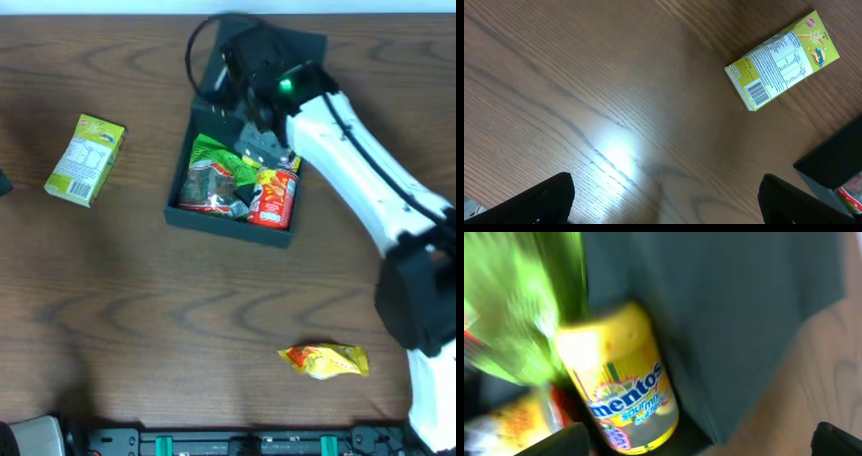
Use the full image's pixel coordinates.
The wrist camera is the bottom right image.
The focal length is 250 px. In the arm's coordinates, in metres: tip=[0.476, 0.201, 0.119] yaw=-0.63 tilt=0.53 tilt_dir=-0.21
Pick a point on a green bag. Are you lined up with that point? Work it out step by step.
Green bag: pixel (502, 292)
Spot straight below the gripper: (648, 389)
Error right in the image ≈ -0.068 m
Error up in the image ≈ 0.056 m
Image right, in the arm's axes = (cos(yaw), sin(yaw)) = (cos(-0.63), sin(-0.63)) = (0.808, -0.589)
Image up, in the arm's axes = (-sin(yaw), cos(yaw)) = (0.589, 0.808)
Move = error right * image right + error up * image up = -0.068 * (0.808, -0.589) + 0.056 * (0.589, 0.808) = (-0.022, 0.085) m
Target = tip + move = (0.476, 0.201) + (-0.022, 0.085) = (0.454, 0.286) m
Length of the move = sqrt((-0.022)^2 + 0.085^2) = 0.088 m
Lined up (within 0.02 m)? 0.088 >= 0.02, so no
